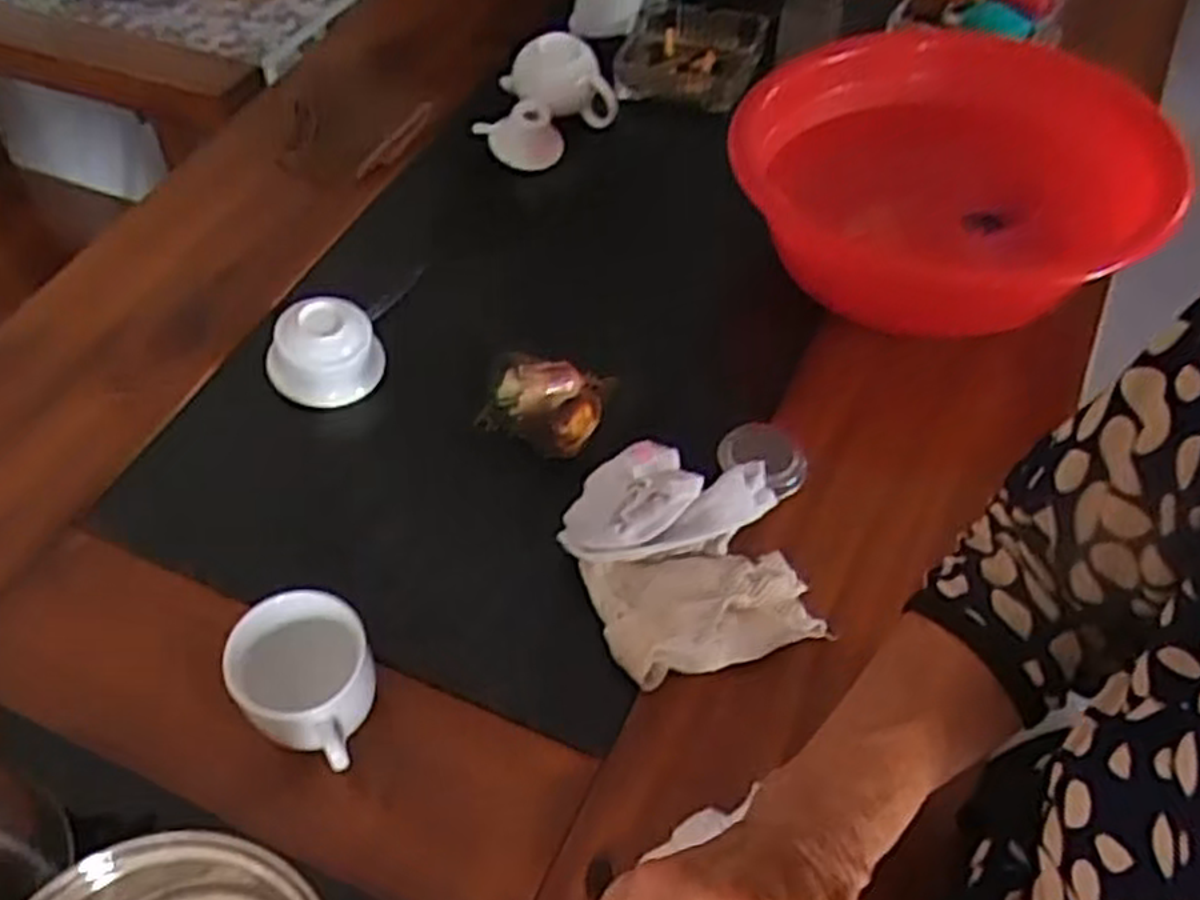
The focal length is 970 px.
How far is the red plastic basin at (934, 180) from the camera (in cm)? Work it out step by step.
Opposite edges: (736, 180), (1195, 183)
Actual size ≈ 35.8 cm
Size in pixels = sqrt((1195 - 736)^2 + (183 - 180)^2) = 459 px
Depth = focal length * actual size / size in pixels = 970 * 35.8 / 459 = 75.7 cm
